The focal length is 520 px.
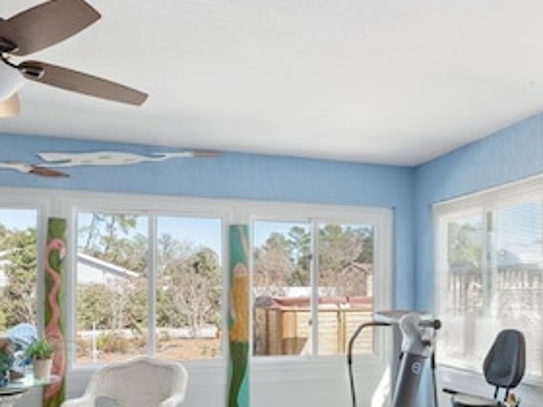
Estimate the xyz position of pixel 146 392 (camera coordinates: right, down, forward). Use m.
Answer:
(-0.93, 1.43, 3.82)

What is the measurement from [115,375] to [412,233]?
2921 millimetres

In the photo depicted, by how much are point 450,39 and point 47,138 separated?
3.10 meters

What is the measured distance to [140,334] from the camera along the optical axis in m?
4.28

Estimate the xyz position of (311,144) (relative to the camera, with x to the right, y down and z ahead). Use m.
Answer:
(0.34, -0.45, 4.35)

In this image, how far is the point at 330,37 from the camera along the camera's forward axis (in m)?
2.56

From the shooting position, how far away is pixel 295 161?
474 cm

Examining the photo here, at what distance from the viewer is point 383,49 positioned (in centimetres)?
267

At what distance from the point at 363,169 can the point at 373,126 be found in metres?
1.07

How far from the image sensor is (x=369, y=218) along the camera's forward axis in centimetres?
488

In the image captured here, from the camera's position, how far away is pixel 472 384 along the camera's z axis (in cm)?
391

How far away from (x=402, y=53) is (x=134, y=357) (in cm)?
304

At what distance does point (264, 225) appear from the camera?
4654mm

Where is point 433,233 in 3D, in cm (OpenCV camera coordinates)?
(149, 29, 470)

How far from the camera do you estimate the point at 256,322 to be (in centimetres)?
448

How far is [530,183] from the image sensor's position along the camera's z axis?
363 centimetres

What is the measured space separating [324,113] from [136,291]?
2.11 metres

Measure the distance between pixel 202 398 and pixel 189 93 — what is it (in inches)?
95.4

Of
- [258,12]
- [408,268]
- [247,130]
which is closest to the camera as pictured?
[258,12]

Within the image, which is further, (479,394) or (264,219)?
(264,219)

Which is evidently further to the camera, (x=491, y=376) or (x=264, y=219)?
(x=264, y=219)

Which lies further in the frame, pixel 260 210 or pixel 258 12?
pixel 260 210

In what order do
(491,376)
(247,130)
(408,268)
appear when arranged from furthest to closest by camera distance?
(408,268) → (247,130) → (491,376)
